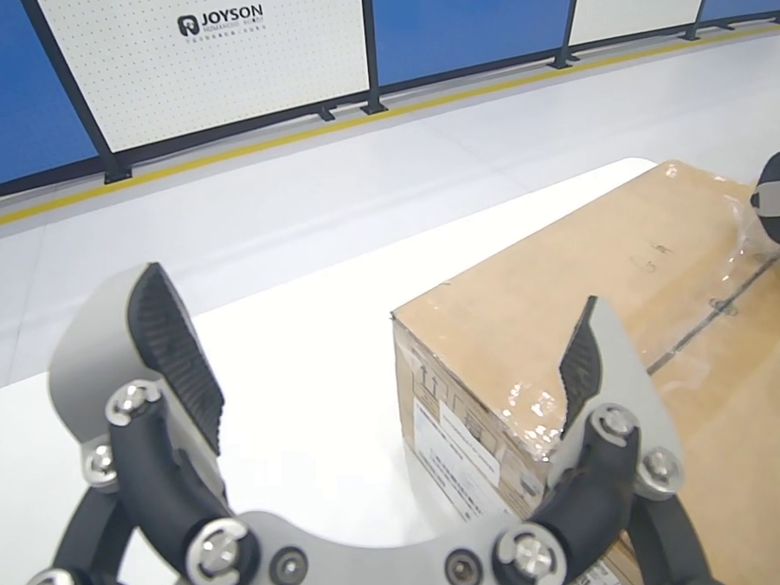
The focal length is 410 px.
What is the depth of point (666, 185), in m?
0.330
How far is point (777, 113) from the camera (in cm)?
219.2
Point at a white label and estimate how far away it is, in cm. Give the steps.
Location: (454, 428)
Edges: (440, 413), (499, 478)
Size in pixels = √((499 - 440)² + (478 - 413)²) = 88 px
Real size ≈ 4.8 cm
Distance = focal length × real size / size in pixels = 410 × 4.8 / 88 = 22.4 cm
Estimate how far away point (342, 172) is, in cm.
200.6
